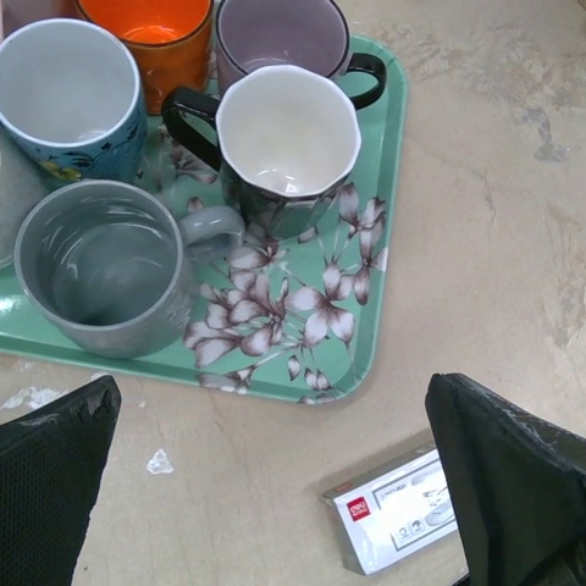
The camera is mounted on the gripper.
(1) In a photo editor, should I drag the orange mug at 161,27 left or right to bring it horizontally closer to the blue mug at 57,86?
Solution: left
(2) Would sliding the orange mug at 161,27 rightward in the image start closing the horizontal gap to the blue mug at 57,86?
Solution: no
